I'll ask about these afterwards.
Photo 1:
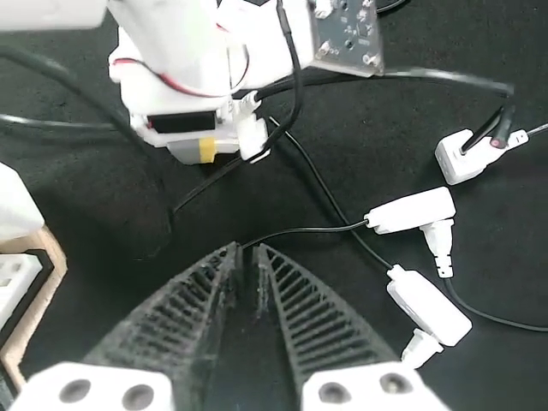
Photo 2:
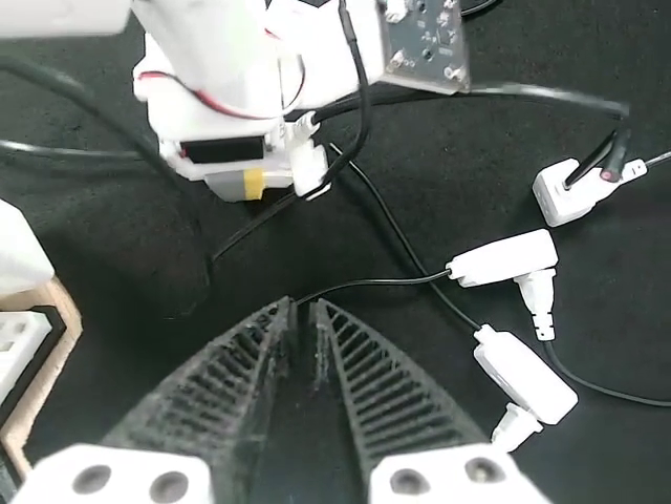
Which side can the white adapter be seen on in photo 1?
right
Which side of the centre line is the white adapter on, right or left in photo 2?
right
